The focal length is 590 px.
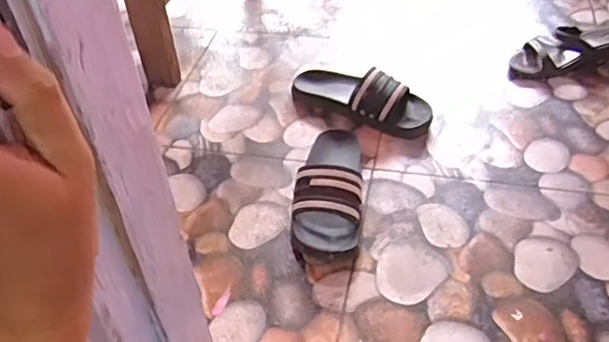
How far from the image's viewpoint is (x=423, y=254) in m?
0.81

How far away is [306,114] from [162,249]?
677mm

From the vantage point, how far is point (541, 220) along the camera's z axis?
835 mm

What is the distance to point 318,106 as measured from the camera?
1057 millimetres

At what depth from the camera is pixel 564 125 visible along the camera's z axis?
0.99 m

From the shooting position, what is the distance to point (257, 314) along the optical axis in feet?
2.47

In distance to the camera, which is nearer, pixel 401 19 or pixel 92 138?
pixel 92 138

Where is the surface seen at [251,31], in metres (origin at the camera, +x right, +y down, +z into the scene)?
(-0.115, -0.306, 1.291)

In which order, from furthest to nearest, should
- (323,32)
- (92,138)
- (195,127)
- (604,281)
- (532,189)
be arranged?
(323,32) > (195,127) > (532,189) > (604,281) > (92,138)

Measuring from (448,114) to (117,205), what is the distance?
796mm

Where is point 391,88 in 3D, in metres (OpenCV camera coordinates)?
(0.150, -0.142, 1.014)

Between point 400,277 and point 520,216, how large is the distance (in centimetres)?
21.0

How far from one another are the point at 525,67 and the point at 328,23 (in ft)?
1.39

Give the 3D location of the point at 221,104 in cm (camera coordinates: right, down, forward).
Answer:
(-15.2, -12.3, 108.4)

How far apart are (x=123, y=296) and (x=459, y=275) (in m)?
0.53

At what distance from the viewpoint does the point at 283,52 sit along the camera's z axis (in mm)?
1215

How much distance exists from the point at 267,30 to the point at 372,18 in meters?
0.23

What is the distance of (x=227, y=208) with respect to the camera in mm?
887

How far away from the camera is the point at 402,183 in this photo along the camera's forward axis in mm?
912

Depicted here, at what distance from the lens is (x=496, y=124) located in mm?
1007

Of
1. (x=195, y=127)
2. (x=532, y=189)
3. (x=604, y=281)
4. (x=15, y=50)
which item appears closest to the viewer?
(x=15, y=50)

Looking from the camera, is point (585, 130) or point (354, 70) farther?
point (354, 70)

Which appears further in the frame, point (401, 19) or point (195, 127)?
point (401, 19)
